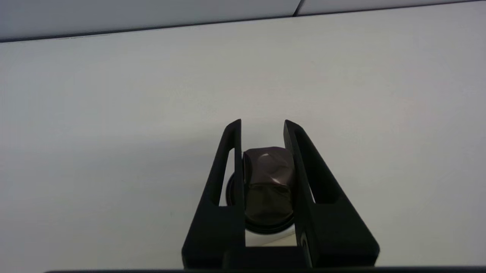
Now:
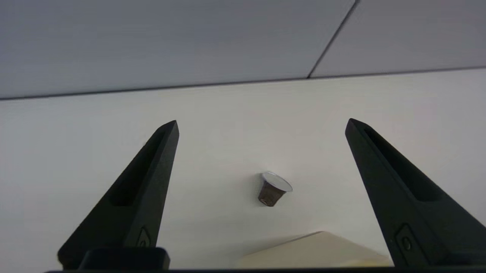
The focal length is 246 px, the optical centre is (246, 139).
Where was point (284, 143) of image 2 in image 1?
[261, 112]
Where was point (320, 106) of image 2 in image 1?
[311, 58]
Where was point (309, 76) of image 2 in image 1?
[296, 14]
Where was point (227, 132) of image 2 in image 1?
[181, 99]
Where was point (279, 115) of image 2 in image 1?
[254, 73]
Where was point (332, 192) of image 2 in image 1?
hidden
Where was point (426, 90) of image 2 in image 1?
[457, 32]
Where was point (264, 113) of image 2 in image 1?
[233, 70]
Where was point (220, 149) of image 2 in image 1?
[172, 124]
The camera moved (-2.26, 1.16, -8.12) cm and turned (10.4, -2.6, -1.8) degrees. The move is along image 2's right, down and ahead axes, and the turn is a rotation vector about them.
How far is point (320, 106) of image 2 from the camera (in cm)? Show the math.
Match in image 1: (311, 58)
Lens distortion: small
With the camera's turn undone = (311, 58) rotated by (-10.4, 2.6, 1.8) degrees = (322, 107)
Disparity in x = 322 − 320 = 2 px, too small to triangulate
Estimated depth ≈ 30.6 cm
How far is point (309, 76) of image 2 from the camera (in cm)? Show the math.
Match in image 1: (296, 14)
Lens distortion: small
With the camera's turn undone = (296, 14) rotated by (-10.4, 2.6, 1.8) degrees = (307, 67)
Disparity in y = 67 − 76 = -9 px, too small to triangulate
Estimated depth ≈ 30.8 cm
